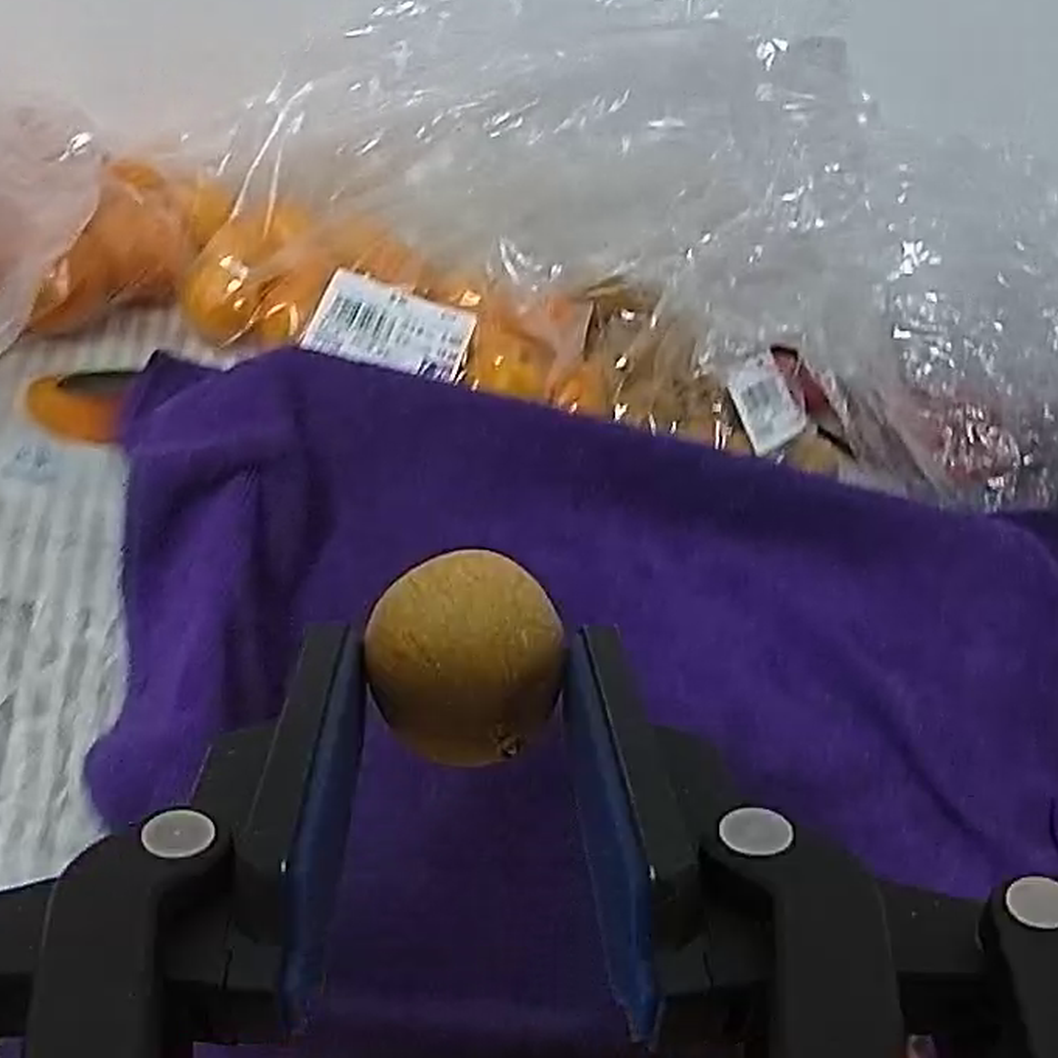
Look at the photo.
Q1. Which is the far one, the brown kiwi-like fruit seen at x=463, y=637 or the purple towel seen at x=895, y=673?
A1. the purple towel

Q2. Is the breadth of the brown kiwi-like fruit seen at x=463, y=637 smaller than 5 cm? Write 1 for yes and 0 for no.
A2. 1

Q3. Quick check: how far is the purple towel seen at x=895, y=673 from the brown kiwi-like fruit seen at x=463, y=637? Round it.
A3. 26 cm

